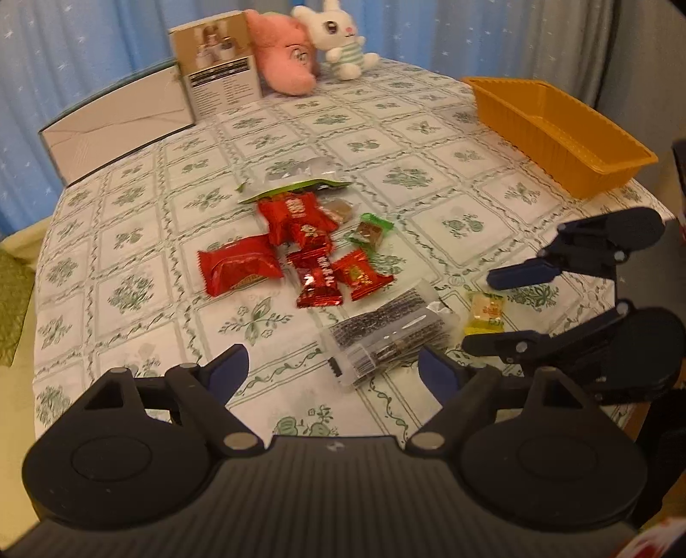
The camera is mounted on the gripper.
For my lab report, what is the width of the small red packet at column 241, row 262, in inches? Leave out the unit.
1.4
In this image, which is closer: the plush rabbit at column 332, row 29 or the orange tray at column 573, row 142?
orange tray
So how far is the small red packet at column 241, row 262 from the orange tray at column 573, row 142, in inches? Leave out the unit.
21.0
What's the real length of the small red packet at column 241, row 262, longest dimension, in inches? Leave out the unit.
2.3
